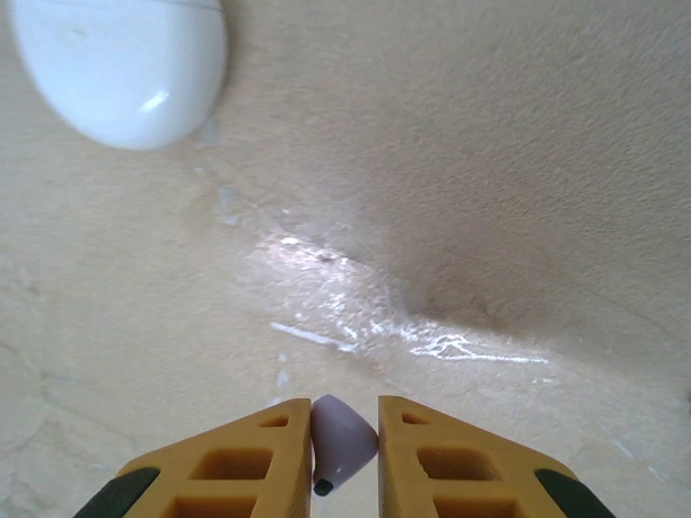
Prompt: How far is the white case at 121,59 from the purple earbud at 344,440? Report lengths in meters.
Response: Somewhere around 0.091 m.

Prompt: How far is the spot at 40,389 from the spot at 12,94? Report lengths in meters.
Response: Somewhere around 0.125 m.

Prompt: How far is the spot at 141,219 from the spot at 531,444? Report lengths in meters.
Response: Somewhere around 0.126 m.

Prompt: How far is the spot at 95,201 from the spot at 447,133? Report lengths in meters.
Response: Somewhere around 0.107 m.

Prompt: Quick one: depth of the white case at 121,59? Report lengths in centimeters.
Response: It's roughly 9.1 cm from the lens.

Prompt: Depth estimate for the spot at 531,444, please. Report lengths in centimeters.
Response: It's roughly 11.6 cm from the lens.

